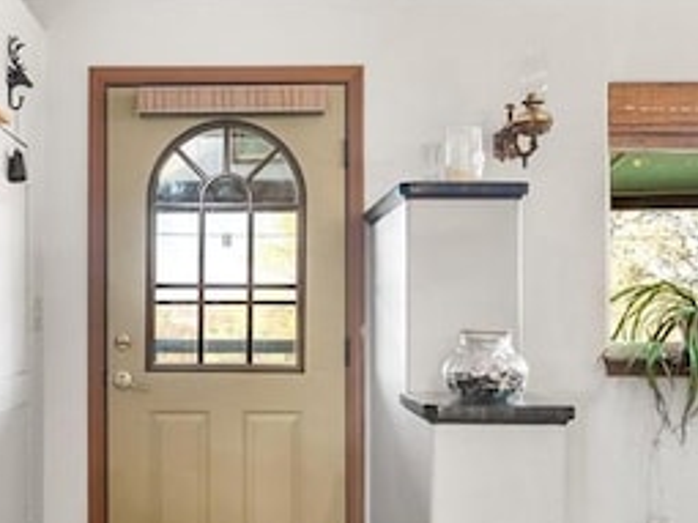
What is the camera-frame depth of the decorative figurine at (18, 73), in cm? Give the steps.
Edges: (12, 35), (18, 111)
Actual size parallel to the image plane ≈ 24.9 cm
Apparent size = √((18 - 12)² + (111 - 35)²) = 76 px
Focal length ≈ 900 px
Depth = focal length · actual size / apparent size = 900 · 24.9 / 76 = 294.9 cm
